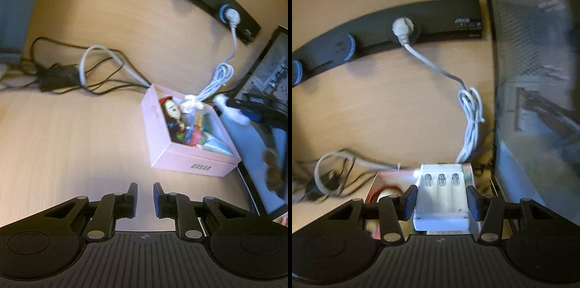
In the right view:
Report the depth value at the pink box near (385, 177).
I'd say 33.8 centimeters.
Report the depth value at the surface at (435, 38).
I'd say 27.1 centimeters.
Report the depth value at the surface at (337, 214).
I'd say 6.8 centimeters.
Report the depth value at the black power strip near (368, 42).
I'd say 25.3 centimeters.
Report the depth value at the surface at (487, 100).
I'd say 33.4 centimeters.
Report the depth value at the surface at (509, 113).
I'd say 23.4 centimeters.
